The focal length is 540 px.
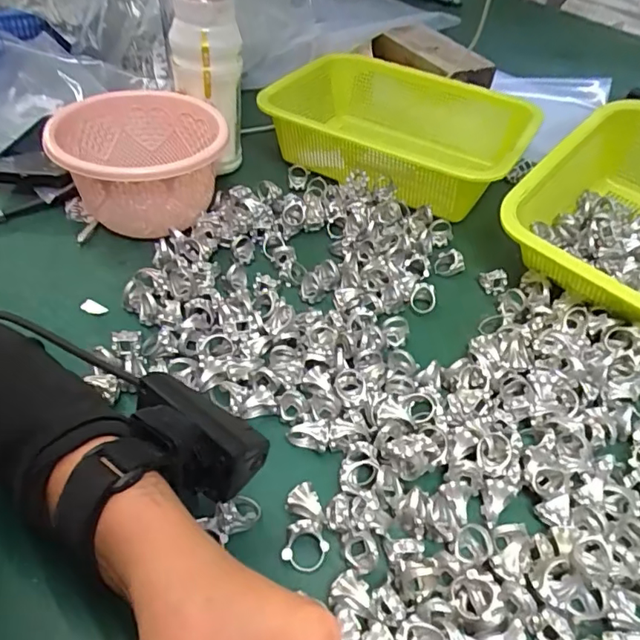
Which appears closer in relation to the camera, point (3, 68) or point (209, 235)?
point (209, 235)

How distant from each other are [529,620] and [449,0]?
1.09m

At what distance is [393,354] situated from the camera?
15.56 inches

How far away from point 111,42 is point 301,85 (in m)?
0.28

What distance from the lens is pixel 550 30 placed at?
1034 millimetres

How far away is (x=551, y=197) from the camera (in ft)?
1.57

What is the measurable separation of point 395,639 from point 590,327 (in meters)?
0.28

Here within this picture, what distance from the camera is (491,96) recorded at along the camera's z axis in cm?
59.9

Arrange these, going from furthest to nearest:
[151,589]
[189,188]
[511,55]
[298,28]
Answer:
[511,55] > [298,28] > [189,188] > [151,589]

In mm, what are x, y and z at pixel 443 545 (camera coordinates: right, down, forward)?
(70, 128, 304)

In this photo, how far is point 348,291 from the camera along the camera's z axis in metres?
0.43

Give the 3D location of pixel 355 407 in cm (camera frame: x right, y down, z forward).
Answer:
(2.3, 5.8, 35.5)

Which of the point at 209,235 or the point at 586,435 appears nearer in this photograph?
the point at 586,435

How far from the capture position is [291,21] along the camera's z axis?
692 mm

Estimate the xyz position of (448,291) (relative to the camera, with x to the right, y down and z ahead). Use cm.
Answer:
(11.1, -2.5, 46.6)

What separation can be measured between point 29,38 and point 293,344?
55.9cm

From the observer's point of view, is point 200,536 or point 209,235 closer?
point 200,536

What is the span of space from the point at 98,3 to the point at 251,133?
9.25 inches

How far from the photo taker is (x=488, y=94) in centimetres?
60.1

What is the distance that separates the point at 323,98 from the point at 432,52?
247 mm

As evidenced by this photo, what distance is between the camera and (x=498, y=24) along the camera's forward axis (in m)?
1.02

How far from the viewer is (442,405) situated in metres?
0.37

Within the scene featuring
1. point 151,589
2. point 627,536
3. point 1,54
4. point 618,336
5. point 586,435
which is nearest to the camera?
point 151,589
